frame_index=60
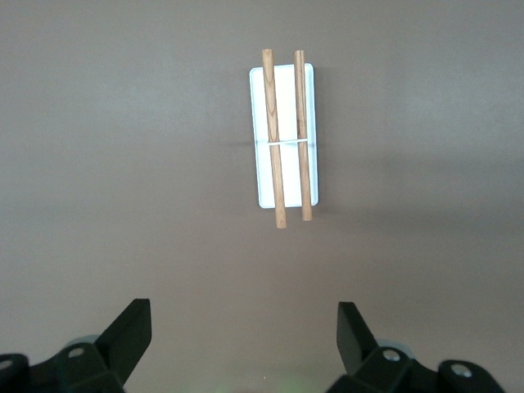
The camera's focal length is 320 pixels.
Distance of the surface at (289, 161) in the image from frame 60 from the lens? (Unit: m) Somewhere near 0.539 metres.
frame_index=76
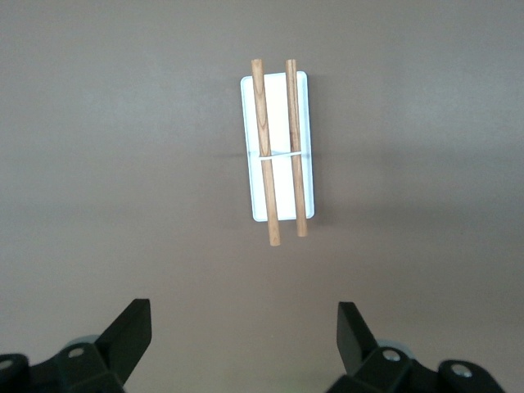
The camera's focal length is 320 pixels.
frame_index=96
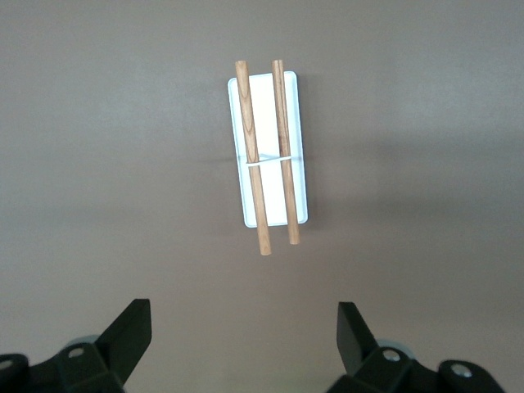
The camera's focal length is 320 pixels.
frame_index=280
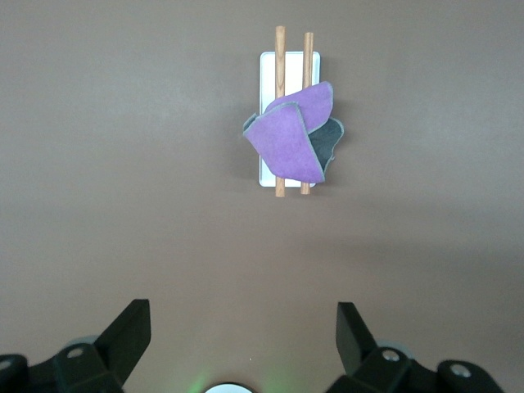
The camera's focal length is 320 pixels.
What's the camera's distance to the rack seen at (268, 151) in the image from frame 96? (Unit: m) It's roughly 0.512 metres from the lens.
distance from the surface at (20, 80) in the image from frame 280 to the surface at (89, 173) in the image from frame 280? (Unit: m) That's roughly 0.214 metres.
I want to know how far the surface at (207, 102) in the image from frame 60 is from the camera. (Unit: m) Around 0.553 metres.
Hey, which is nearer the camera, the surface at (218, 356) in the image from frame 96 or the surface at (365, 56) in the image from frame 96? The surface at (365, 56) in the image from frame 96 is in front.
